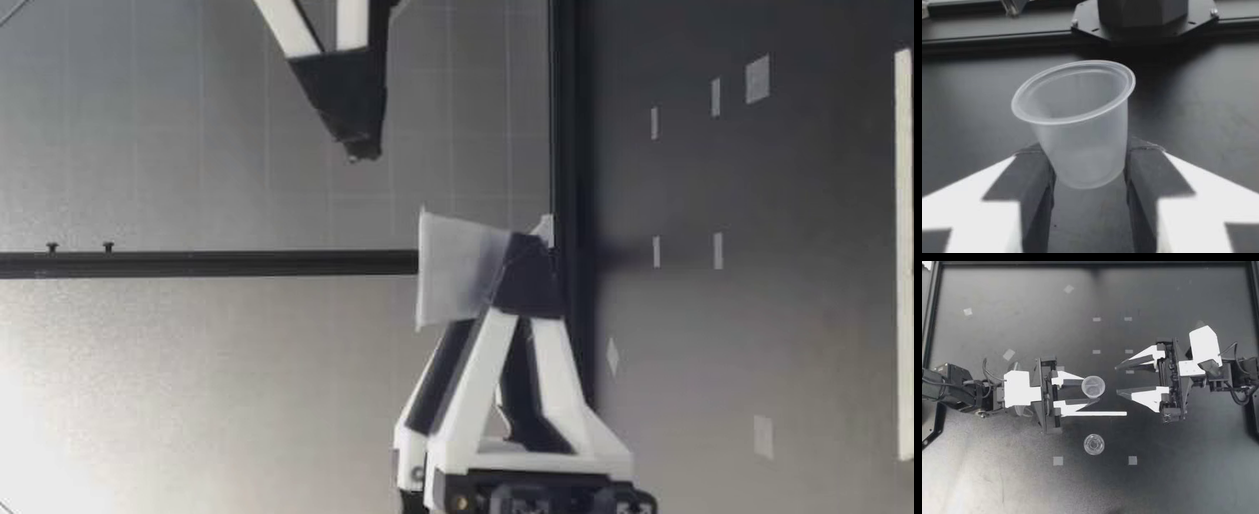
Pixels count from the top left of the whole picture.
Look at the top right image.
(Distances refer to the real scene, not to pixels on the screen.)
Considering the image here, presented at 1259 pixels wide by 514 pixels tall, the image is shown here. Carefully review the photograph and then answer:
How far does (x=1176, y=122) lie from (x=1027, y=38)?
0.922 feet

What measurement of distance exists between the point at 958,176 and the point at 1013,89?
0.488 feet

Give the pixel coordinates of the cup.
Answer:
(1077, 123)

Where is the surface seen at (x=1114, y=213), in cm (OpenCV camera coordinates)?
(1.8, 6.7, 31.3)

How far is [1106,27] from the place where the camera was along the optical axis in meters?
0.553

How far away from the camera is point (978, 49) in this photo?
592 mm

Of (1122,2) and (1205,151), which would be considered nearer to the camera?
(1205,151)

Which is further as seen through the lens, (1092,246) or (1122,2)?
(1122,2)

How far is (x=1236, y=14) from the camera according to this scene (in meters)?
0.583

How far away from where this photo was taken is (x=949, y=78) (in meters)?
0.533

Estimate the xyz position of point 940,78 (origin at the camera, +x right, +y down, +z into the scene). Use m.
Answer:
(-0.198, -0.064, 0.539)

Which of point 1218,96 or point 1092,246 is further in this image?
point 1218,96

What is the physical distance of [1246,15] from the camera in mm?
577

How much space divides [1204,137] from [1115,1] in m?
0.240

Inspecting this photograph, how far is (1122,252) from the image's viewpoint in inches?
11.21

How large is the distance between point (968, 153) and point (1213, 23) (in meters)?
0.351

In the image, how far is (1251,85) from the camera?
42.9 cm

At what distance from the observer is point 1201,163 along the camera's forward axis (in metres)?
0.345
